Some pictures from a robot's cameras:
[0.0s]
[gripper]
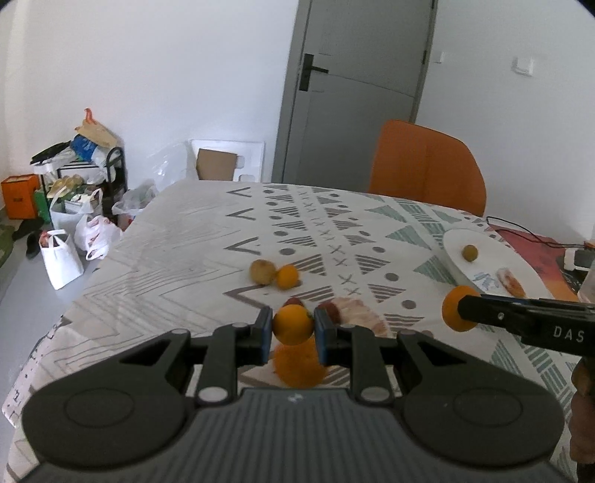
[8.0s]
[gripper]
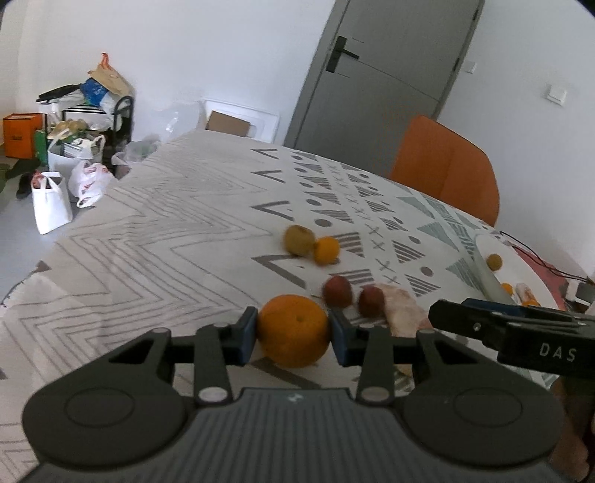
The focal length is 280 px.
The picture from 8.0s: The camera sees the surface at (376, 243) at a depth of 298 millimetres.
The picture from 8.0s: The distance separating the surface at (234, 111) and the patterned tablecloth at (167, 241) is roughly 1513 millimetres.
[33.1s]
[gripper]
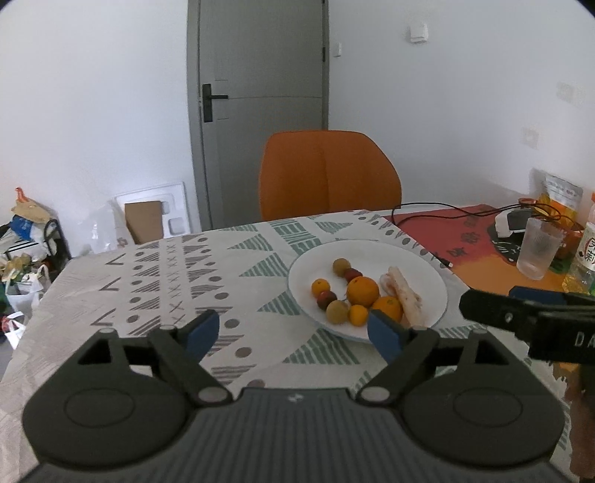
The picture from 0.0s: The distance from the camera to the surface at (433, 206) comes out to 579 millimetres.
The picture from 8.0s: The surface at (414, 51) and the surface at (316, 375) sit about 1831 millimetres from each other.
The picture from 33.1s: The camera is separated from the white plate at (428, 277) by 355 millimetres.
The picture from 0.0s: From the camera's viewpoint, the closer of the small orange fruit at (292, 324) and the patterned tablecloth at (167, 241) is the small orange fruit.
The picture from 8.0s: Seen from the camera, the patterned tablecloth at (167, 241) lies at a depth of 203 millimetres.
